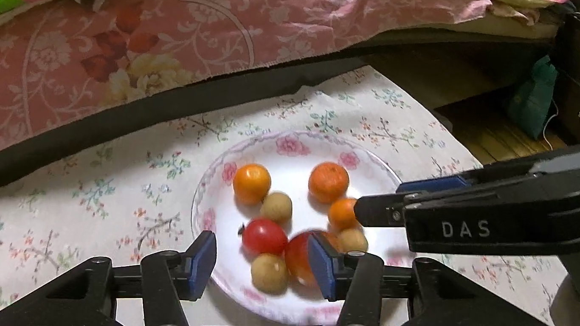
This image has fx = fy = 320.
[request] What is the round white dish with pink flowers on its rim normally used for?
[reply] It is normally used for holding or serving food.
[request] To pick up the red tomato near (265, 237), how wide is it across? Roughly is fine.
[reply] roughly 33 mm
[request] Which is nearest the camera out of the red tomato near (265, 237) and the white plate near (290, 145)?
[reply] the red tomato
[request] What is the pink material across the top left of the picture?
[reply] It is a pink cloth with a floral pattern.
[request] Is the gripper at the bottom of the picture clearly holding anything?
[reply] No, its fingers are apart and nothing is clearly held between them.
